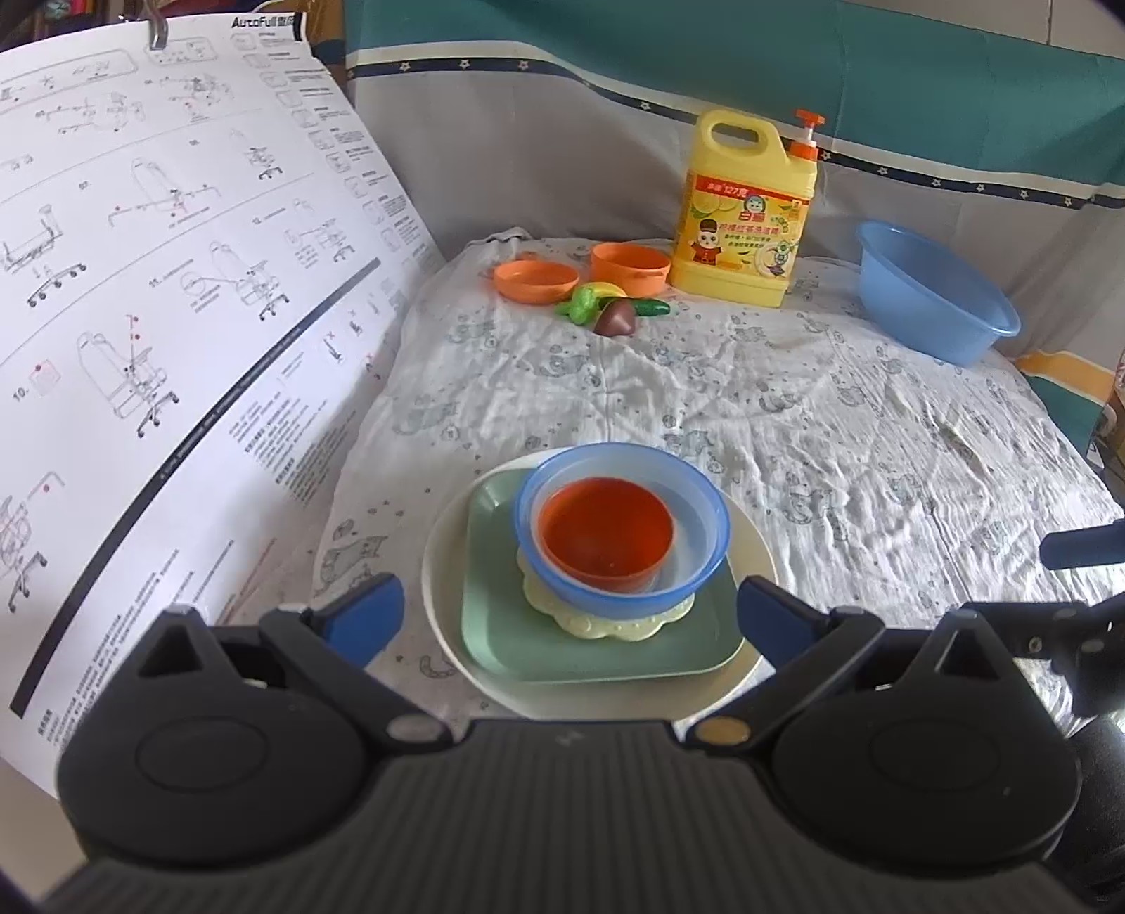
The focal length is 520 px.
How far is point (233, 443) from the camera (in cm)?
30.8
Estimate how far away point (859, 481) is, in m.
0.363
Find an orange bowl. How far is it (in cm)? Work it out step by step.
Pixel: (607, 261)
Endpoints: (590, 260), (665, 278)
Span in pixels = sqrt((665 - 590)^2 + (278 - 260)^2) = 77 px
Real span ≈ 8.7 cm
Depth = focal length * real span / span in pixels = 520 * 8.7 / 77 = 58.8 cm
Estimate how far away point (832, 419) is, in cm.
42.9
